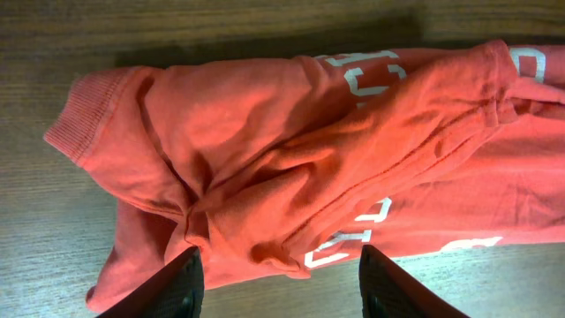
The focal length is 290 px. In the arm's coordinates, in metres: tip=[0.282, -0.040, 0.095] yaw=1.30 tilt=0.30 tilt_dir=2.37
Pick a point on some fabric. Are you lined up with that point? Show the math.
Fabric: pixel (274, 162)
Spot straight below the gripper: (265, 202)
Gap right in the picture ≈ 0.006 m
Gap up in the picture ≈ 0.020 m
Picture right, in the arm's axes = (cos(yaw), sin(yaw)) = (cos(1.30), sin(1.30)) = (0.267, 0.964)
Picture up, in the arm's axes = (-sin(yaw), cos(yaw)) = (-0.964, 0.267)
Move = gap right * picture right + gap up * picture up = 0.006 * (0.267, 0.964) + 0.020 * (-0.964, 0.267) = (-0.018, 0.011) m
Target = tip + move = (0.282, -0.040) + (-0.018, 0.011) = (0.264, -0.029) m
Length of the move = sqrt((-0.018)^2 + 0.011^2) = 0.021 m
Lined up (within 0.02 m)? 0.021 >= 0.02, so no
